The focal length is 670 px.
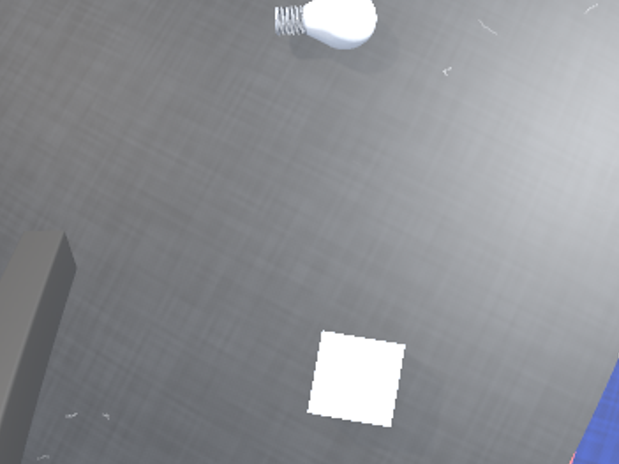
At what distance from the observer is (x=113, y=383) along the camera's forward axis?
288 mm

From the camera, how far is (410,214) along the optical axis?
291mm

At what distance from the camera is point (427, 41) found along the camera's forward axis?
1.001ft

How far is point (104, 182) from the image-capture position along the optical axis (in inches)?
11.98

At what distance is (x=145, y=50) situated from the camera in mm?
315

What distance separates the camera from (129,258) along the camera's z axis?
297 millimetres
